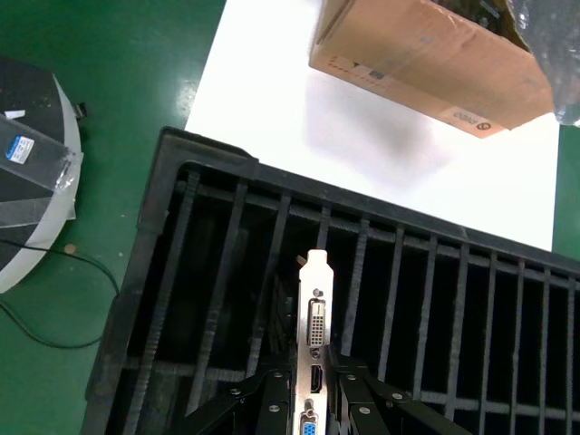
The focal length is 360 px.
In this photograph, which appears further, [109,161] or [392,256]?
[109,161]

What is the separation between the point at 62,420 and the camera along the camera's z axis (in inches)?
36.78

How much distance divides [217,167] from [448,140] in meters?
0.410

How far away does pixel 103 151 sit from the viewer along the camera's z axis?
41.51 inches

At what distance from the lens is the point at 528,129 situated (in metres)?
0.602

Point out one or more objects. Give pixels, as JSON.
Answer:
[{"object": "black cable", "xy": [55, 346]}]

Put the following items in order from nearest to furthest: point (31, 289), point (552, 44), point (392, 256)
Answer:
point (552, 44) < point (392, 256) < point (31, 289)

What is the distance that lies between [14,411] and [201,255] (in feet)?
3.054

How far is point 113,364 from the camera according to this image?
237 mm

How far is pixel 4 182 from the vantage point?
71.6 centimetres

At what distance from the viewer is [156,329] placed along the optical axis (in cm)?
26.7

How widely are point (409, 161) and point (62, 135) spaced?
72.9 cm

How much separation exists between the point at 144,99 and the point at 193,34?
0.956ft

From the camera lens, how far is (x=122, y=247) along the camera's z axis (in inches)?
40.65

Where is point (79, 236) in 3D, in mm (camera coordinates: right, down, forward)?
(-603, 49, 1000)

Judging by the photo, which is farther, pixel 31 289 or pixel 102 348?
pixel 31 289

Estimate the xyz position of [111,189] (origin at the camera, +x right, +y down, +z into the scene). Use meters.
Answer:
(-0.533, -0.089, 1.047)

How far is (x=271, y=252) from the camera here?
0.302m
